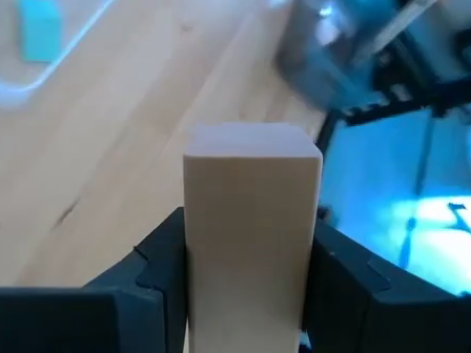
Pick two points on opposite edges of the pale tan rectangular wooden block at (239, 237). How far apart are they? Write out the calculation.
Real span ≈ 3.0 cm
Edge pixels: (186, 237), (311, 237)
Span in the image = 311 - 186 = 125 px
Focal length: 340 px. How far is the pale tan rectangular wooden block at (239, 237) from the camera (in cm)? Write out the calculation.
Distance from the camera = focal length * real span / span in the image = 340 * 3.0 / 125 = 8.2 cm
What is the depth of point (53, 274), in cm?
28.7
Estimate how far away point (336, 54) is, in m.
0.55
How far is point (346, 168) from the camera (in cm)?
196.3
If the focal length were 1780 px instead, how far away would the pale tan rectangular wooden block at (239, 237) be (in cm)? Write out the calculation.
Distance from the camera = focal length * real span / span in the image = 1780 * 3.0 / 125 = 42.7 cm
